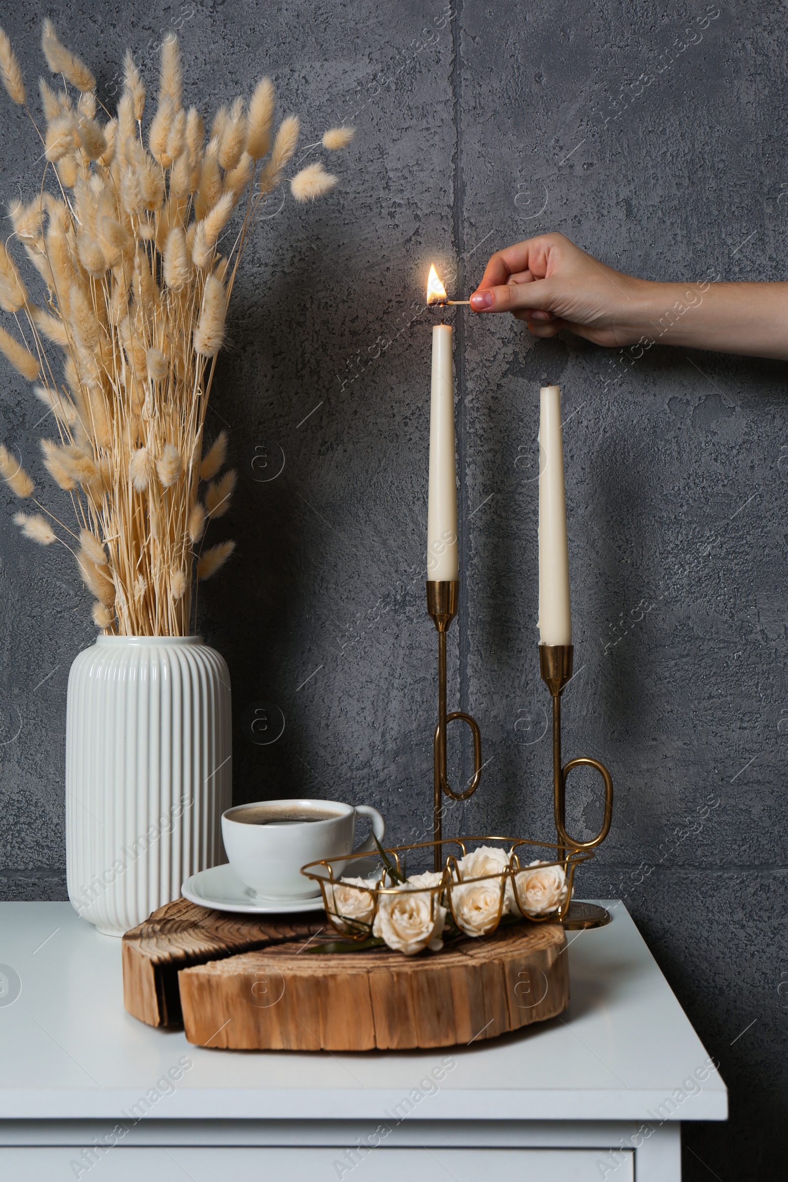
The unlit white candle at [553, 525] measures 0.020 meters across.
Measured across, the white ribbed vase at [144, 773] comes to 0.122 meters.
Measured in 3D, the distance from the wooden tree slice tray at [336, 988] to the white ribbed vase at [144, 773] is 0.266 meters.
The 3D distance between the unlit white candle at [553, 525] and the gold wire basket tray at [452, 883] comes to 0.300 meters.
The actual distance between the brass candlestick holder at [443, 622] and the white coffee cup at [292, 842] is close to 0.236 meters.
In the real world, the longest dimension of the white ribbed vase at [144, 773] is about 0.221 meters.
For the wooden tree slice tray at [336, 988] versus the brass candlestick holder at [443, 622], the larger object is the wooden tree slice tray.
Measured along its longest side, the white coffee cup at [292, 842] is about 0.107 meters.
